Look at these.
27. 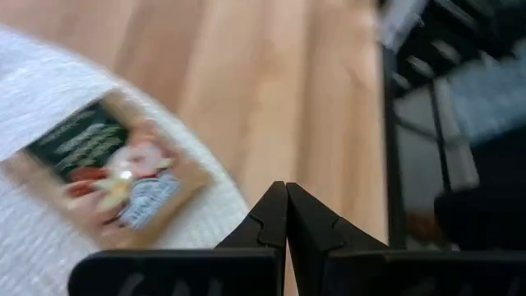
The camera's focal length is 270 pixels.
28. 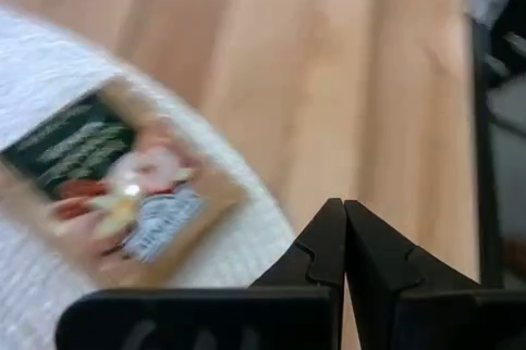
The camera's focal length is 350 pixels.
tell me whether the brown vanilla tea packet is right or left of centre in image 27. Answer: left
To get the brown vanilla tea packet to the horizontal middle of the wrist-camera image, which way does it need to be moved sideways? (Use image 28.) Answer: right
